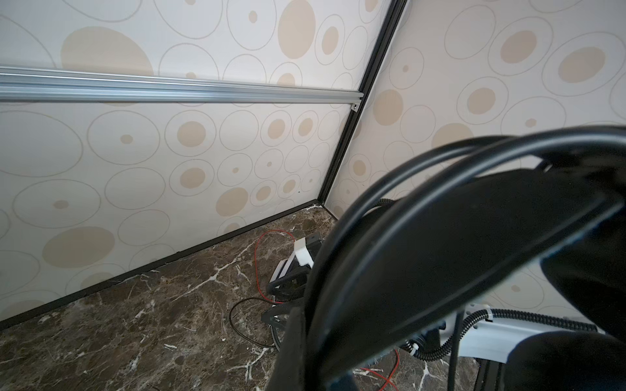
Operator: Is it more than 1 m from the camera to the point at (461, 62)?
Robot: No.
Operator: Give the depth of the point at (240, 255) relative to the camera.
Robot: 0.656 m from the camera.
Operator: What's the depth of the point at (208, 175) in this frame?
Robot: 0.561 m from the camera.
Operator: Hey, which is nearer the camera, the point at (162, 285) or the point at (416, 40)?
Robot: It looks like the point at (162, 285) is nearer.
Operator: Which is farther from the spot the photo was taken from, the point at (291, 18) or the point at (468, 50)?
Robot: Farther: the point at (468, 50)
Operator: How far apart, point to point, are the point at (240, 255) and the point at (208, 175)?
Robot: roughly 0.244 m
